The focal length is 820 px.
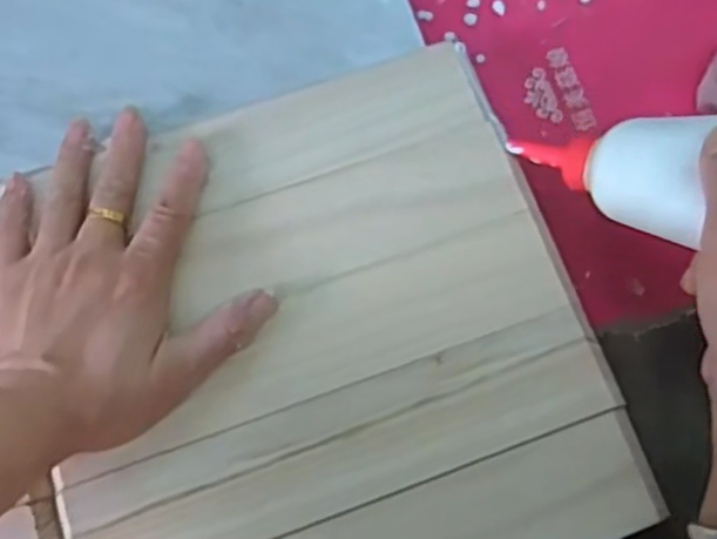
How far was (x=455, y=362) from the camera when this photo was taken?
0.409 m

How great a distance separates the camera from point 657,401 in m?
0.408

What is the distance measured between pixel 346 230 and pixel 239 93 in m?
0.108

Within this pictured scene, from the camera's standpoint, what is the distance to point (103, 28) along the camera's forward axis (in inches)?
19.69

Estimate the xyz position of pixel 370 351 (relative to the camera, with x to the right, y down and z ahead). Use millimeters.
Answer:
(7, 42, 414)

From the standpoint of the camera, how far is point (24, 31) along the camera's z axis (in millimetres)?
504

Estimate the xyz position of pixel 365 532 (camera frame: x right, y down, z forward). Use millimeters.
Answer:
(4, 125, 387)

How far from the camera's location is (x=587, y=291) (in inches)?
17.54

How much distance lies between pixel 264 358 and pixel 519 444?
13.4 centimetres

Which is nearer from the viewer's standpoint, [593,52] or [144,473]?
[144,473]

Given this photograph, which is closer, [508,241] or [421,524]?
[421,524]

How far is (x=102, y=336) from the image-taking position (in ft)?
1.298

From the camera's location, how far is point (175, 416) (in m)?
0.412

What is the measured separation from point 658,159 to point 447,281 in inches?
4.81

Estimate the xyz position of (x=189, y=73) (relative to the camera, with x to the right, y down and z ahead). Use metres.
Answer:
(-0.095, -0.112, 0.486)

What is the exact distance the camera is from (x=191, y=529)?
0.395 meters

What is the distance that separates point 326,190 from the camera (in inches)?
17.62

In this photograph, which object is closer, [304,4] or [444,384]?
[444,384]

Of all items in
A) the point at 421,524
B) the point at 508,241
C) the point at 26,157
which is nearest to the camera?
the point at 421,524

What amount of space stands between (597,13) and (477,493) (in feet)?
1.015

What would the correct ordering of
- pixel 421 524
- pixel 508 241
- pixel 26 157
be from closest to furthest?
pixel 421 524 < pixel 508 241 < pixel 26 157

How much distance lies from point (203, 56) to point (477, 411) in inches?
10.18

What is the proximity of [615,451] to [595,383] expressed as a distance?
3.5 centimetres
